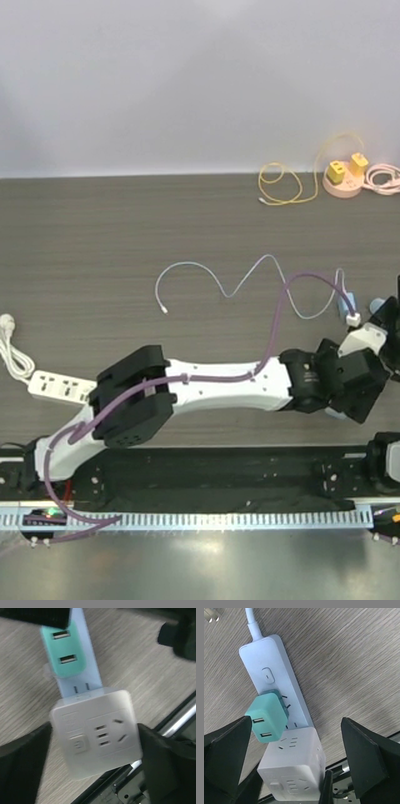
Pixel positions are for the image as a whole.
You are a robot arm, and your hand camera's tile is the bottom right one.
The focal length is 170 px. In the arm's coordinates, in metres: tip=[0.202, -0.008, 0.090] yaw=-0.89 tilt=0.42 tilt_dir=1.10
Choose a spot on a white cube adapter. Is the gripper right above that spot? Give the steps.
White cube adapter: pixel (291, 766)
Going straight down, the gripper lands at: (307, 683)
Gap right in the picture ≈ -0.003 m
Gap up in the picture ≈ -0.053 m
Picture right, in the arm's axes = (cos(yaw), sin(yaw)) = (cos(-0.89), sin(-0.89)) = (0.629, -0.777)
Picture up, in the arm's axes = (-sin(yaw), cos(yaw)) = (0.777, 0.629)
Move = gap right · picture right + gap up · picture up = -0.003 · (0.629, -0.777) + (-0.053) · (0.777, 0.629) = (-0.043, -0.031) m
Goal = tip + move = (0.202, -0.008) + (-0.043, -0.031) = (0.159, -0.039) m
Distance to move = √((-0.043)² + (-0.031)²) = 0.053 m
Lined up (within 0.02 m)? 0.053 ≥ 0.02, so no
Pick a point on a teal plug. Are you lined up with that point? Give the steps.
Teal plug: pixel (266, 719)
Going straight down, the gripper lands at: (307, 683)
Gap right in the picture ≈ -0.028 m
Gap up in the picture ≈ -0.008 m
Picture right, in the arm's axes = (cos(yaw), sin(yaw)) = (cos(-0.89), sin(-0.89)) = (0.629, -0.777)
Picture up, in the arm's axes = (-sin(yaw), cos(yaw)) = (0.777, 0.629)
Move = gap right · picture right + gap up · picture up = -0.028 · (0.629, -0.777) + (-0.008) · (0.777, 0.629) = (-0.024, 0.017) m
Goal = tip + move = (0.202, -0.008) + (-0.024, 0.017) = (0.178, 0.009) m
Distance to move = √((-0.024)² + 0.017²) = 0.029 m
Lined up (within 0.02 m)? 0.029 ≥ 0.02, so no
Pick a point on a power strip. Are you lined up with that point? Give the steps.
Power strip: pixel (272, 668)
Going straight down, the gripper lands at: (307, 683)
Gap right in the picture ≈ -0.035 m
Gap up in the picture ≈ 0.027 m
Picture right, in the arm's axes = (cos(yaw), sin(yaw)) = (cos(-0.89), sin(-0.89)) = (0.629, -0.777)
Picture up, in the arm's axes = (-sin(yaw), cos(yaw)) = (0.777, 0.629)
Move = gap right · picture right + gap up · picture up = -0.035 · (0.629, -0.777) + 0.027 · (0.777, 0.629) = (-0.001, 0.044) m
Goal = tip + move = (0.202, -0.008) + (-0.001, 0.044) = (0.201, 0.036) m
Distance to move = √((-0.001)² + 0.044²) = 0.044 m
Lined up (within 0.02 m)? 0.044 ≥ 0.02, so no
